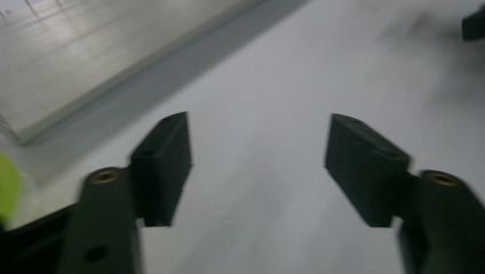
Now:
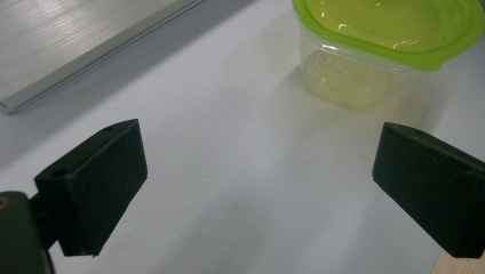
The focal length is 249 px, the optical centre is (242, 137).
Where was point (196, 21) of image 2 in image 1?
[208, 50]
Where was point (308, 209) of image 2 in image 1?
[327, 252]
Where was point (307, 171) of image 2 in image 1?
[324, 212]
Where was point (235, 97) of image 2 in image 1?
[250, 133]
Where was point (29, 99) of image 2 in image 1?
[42, 131]
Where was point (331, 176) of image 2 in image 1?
[347, 217]
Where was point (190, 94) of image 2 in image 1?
[206, 128]
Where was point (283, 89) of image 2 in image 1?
[297, 125]
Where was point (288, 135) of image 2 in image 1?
[304, 174]
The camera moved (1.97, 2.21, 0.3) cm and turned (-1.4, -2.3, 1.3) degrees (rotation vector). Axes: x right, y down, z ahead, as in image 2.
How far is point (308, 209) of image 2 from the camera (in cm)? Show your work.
In image 1: (327, 252)
Lens distortion: small
Corrected for the turn = (327, 252) rotated by (1.4, 2.3, -1.3) degrees = (340, 244)
Parallax in y = 244 - 209 = 35 px
Pixels from centre = 244 - 137 = 107 px
Depth = (focal length · move down - pixels from centre · move ahead) / parallax = (249 · 2.21 - 107 · 0.3) / 35 = (550.29 - 32.1) / 35 = 518.19 / 35 = 14.8 cm
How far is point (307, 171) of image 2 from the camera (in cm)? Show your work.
In image 1: (324, 212)
Lens distortion: small
Corrected for the turn = (324, 212) rotated by (1.4, 2.3, -1.3) degrees = (336, 204)
Parallax in y = 204 - 171 = 33 px
Pixels from centre = 204 - 137 = 67 px
Depth = (focal length · move down - pixels from centre · move ahead) / parallax = (249 · 2.21 - 67 · 0.3) / 33 = (550.29 - 20.1) / 33 = 530.19 / 33 = 16.1 cm
